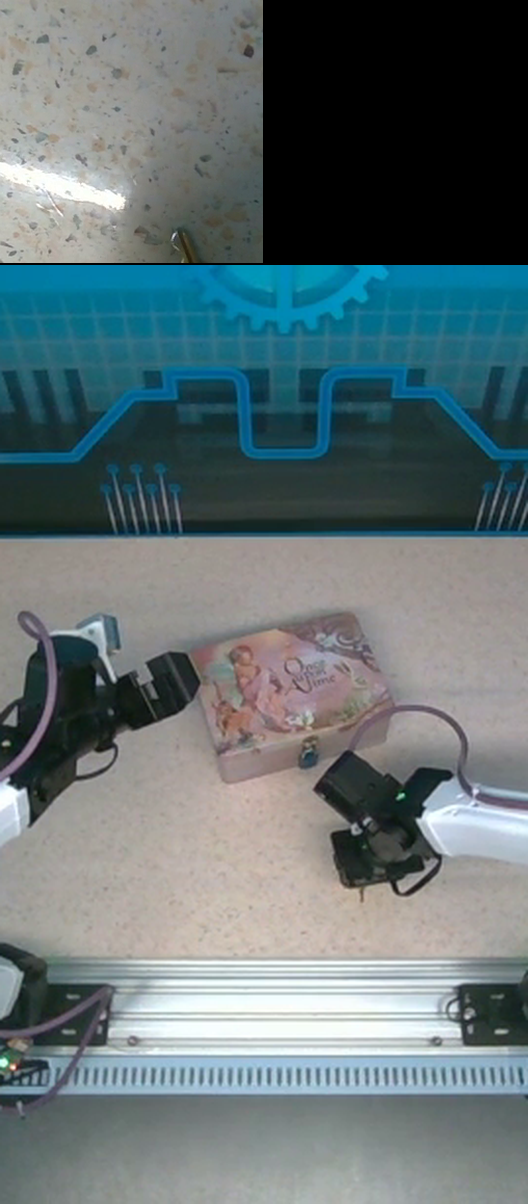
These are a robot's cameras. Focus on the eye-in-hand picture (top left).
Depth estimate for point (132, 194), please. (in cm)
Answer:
About 8.7 centimeters from the camera.
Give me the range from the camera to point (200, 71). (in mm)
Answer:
Somewhere near 77 millimeters.
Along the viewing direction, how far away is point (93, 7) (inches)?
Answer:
That's 3.2 inches.
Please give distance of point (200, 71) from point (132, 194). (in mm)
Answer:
30 millimeters
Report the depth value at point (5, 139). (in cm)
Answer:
It's about 9.3 centimeters away.
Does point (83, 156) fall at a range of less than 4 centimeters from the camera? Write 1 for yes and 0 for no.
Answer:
0
